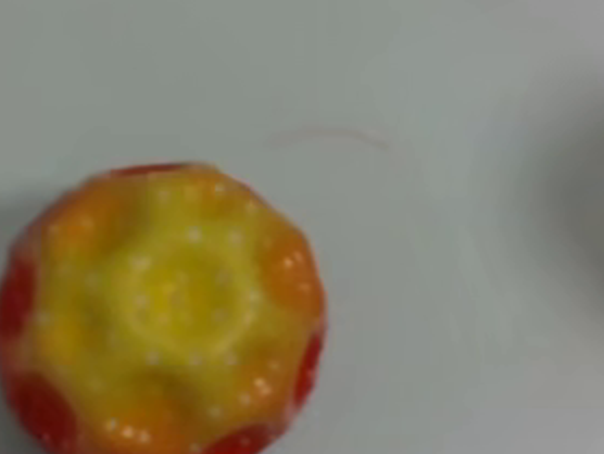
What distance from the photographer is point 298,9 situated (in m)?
0.34

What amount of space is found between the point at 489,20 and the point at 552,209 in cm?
5.3

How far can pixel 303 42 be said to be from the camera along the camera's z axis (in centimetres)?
33.4

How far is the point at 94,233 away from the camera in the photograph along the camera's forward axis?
24.8 cm

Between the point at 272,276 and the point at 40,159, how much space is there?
0.09m

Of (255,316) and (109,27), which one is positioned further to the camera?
(109,27)

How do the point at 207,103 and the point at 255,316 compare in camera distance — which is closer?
the point at 255,316

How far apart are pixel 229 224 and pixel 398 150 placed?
0.09 meters

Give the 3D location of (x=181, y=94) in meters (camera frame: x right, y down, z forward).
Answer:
(-0.030, -0.033, 0.322)

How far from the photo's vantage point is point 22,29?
31.8 cm

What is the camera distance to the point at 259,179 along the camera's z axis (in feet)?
1.05

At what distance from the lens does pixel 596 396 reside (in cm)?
32.3

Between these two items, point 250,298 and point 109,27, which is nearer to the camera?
point 250,298

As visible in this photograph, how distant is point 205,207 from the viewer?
251 millimetres

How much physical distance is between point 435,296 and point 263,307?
0.275ft

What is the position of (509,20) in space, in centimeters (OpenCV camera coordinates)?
(5.5, -5.5, 34.9)

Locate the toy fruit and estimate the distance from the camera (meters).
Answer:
[159, 320], 0.240 meters

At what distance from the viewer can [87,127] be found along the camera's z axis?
314 millimetres
